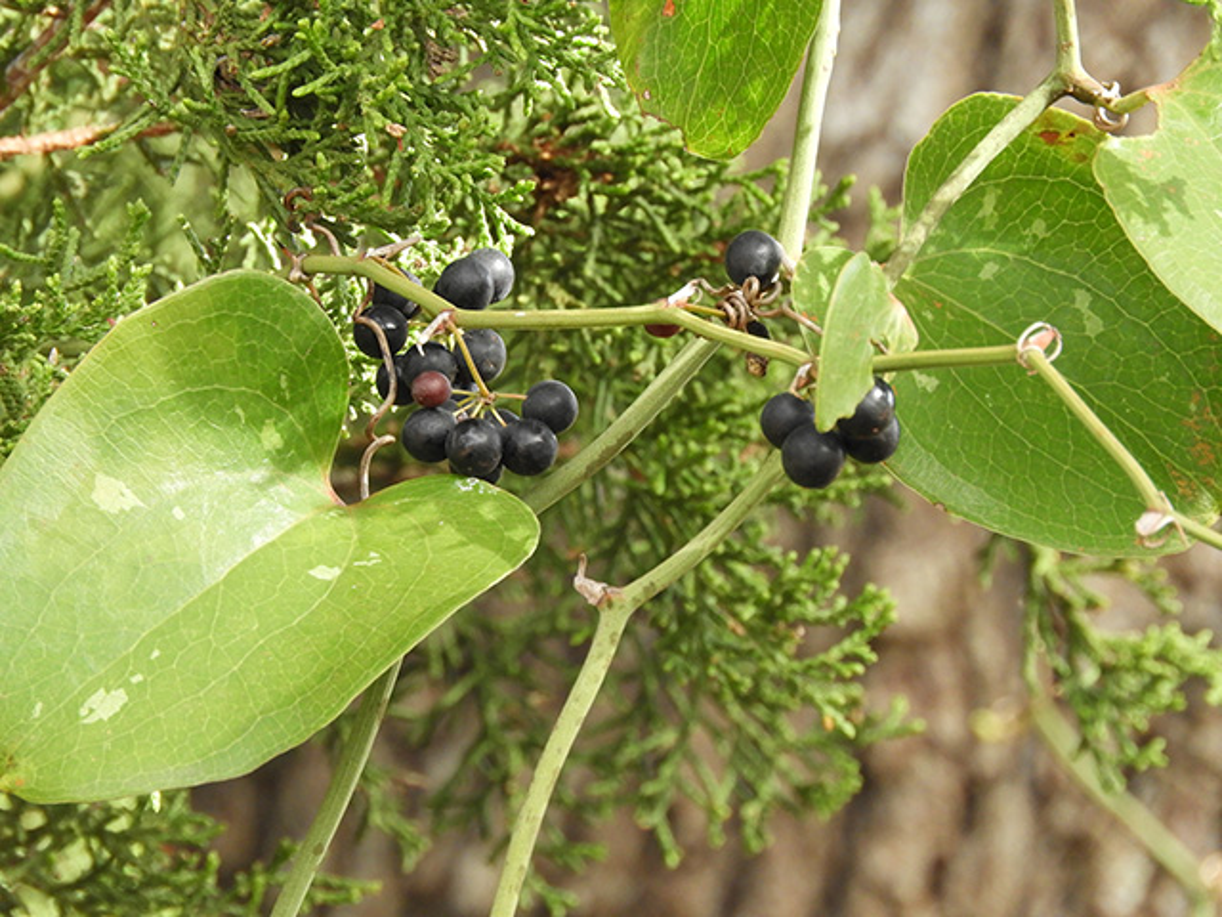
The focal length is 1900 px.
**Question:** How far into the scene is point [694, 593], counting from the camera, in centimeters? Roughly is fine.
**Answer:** 39 cm or so.

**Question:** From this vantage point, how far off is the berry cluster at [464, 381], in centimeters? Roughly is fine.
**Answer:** Looks like 27 cm.

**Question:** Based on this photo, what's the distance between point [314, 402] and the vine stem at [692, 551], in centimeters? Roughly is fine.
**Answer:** Approximately 6 cm.

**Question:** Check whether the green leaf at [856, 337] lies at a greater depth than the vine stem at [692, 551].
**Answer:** No.

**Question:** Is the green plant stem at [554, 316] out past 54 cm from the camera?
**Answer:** No.

